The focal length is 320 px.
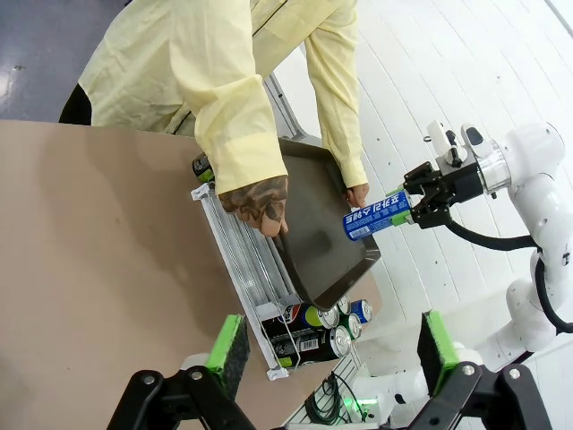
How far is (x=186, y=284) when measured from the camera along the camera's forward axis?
492mm

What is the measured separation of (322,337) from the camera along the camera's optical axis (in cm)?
50.6

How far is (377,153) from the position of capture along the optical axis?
6.845ft

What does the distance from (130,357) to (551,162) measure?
698mm

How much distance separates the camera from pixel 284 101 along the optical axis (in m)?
1.215

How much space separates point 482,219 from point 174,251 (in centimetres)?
180.9

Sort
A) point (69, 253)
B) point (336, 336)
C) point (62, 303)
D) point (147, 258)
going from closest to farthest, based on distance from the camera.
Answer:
point (62, 303) < point (69, 253) < point (147, 258) < point (336, 336)

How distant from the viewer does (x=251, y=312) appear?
0.572 metres

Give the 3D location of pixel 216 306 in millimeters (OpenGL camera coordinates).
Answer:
(-117, -147, -523)

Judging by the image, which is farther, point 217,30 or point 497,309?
point 497,309

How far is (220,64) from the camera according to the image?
35.9 cm

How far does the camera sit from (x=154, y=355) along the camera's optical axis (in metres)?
0.396

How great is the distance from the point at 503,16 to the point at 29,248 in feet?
8.214

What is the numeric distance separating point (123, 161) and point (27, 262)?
234 mm

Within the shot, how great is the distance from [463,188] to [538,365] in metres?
1.971

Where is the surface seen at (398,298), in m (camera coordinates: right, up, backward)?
(0.770, -0.542, -2.080)

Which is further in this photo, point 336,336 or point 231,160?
point 336,336

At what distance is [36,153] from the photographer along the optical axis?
0.351 m

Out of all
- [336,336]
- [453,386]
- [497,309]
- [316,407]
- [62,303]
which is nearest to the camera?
[453,386]

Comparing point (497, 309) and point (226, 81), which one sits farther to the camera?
point (497, 309)

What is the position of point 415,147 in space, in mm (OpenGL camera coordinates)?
(833, 460, -1938)

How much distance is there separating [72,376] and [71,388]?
0.048 ft

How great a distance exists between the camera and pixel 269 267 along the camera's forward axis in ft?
2.165
